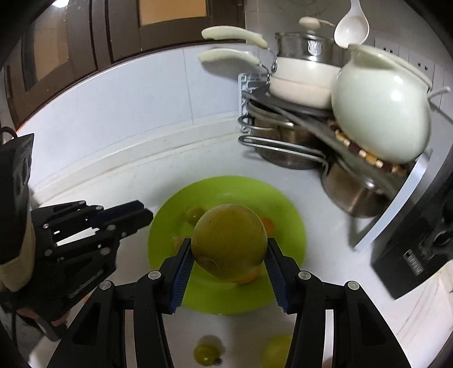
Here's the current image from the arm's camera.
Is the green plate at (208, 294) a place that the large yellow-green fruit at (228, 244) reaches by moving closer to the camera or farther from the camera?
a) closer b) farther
b)

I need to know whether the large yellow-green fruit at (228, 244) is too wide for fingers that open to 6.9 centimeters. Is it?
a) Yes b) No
b)

